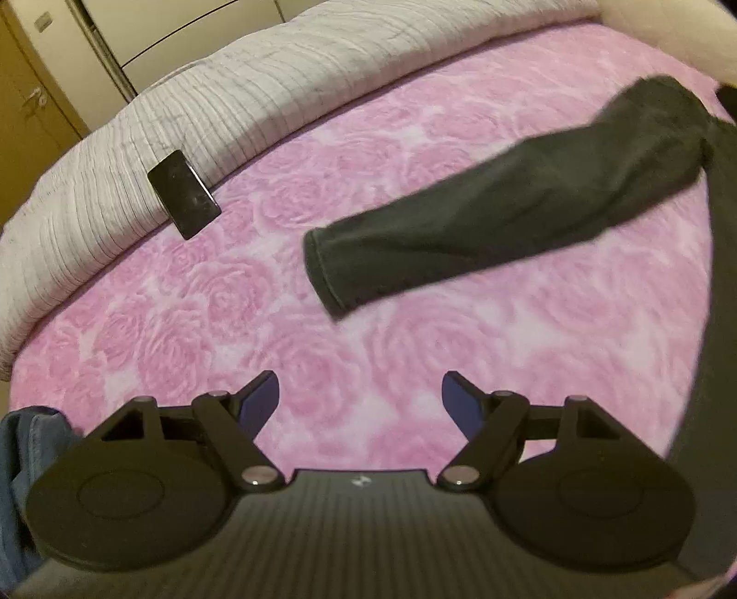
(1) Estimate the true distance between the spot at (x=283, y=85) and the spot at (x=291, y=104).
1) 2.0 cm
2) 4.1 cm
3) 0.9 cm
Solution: 2
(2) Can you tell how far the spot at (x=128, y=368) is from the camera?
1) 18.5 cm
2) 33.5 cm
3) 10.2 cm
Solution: 2
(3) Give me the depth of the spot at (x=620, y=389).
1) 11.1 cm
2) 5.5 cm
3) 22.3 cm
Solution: 3
